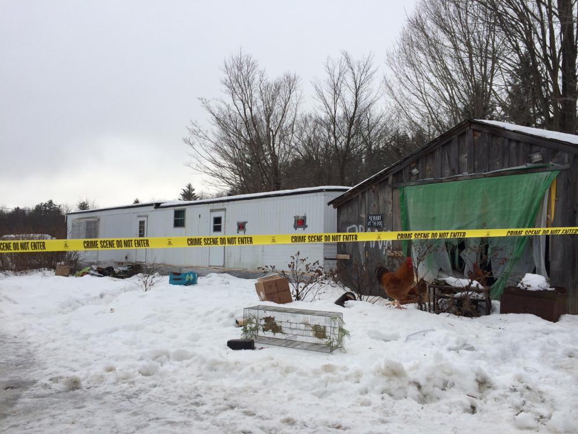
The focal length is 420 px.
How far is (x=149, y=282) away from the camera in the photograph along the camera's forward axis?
12.6 m

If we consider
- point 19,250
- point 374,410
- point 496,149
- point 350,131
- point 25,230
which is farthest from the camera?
point 350,131

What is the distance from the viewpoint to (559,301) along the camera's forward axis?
22.6 ft

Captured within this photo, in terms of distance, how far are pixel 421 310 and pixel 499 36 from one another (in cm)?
1454

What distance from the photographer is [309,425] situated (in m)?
3.56

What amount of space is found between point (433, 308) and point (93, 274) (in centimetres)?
1248

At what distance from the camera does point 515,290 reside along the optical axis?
287 inches

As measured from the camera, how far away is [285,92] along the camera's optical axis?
2719 cm

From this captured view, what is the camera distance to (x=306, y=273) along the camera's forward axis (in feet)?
39.4

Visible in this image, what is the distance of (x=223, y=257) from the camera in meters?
15.0

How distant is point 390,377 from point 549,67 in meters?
16.7

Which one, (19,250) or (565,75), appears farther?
(565,75)

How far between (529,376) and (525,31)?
639 inches

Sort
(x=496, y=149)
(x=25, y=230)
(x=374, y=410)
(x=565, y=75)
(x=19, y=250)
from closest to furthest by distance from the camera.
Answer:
(x=374, y=410)
(x=19, y=250)
(x=496, y=149)
(x=565, y=75)
(x=25, y=230)

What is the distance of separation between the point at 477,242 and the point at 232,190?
21.4m

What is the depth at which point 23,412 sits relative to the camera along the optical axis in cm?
378

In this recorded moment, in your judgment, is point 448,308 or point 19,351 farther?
point 448,308

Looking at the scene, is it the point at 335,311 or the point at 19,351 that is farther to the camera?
the point at 335,311

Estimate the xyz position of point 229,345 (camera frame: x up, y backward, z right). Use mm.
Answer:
(-1671, -5457, -773)

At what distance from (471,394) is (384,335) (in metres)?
1.85

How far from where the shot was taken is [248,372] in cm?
466

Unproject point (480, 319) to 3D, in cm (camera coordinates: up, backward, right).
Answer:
(-172, -702, 322)

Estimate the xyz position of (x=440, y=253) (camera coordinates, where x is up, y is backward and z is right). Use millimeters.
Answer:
(-788, -9125, 3311)
